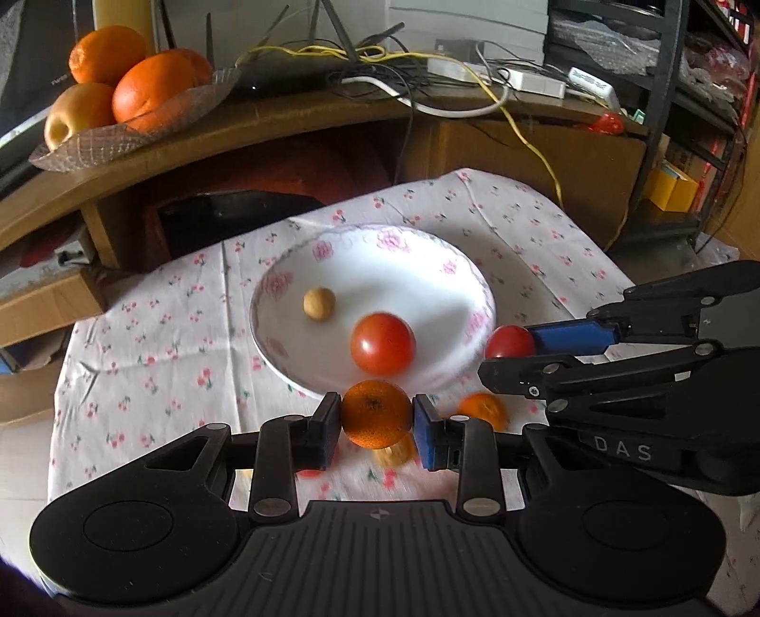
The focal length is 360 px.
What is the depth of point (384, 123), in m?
0.509
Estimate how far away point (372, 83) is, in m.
0.335
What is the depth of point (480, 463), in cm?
7.7
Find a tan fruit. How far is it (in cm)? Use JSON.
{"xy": [318, 301], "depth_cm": 26.5}
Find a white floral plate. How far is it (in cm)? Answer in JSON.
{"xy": [404, 273], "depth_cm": 31.4}
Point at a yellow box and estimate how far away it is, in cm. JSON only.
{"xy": [669, 189], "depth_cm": 71.8}
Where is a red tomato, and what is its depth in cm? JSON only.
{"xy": [384, 345], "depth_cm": 22.2}
